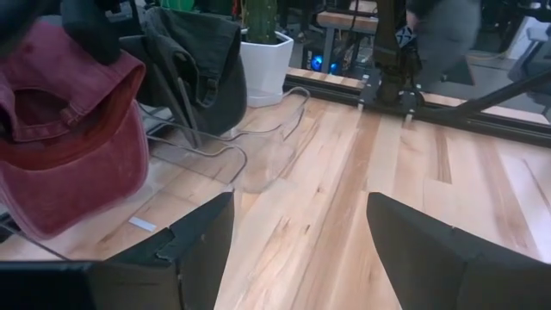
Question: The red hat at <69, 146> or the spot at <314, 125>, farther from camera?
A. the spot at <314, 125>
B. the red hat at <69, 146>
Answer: A

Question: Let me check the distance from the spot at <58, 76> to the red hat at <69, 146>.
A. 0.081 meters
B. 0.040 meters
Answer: A

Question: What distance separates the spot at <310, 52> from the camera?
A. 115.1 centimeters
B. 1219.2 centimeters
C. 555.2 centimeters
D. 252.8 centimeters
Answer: D

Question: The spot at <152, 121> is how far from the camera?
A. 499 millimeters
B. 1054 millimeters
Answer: A

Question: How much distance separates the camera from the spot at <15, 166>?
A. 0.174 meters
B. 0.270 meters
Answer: B

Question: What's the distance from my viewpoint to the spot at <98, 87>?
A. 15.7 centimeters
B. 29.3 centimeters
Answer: B

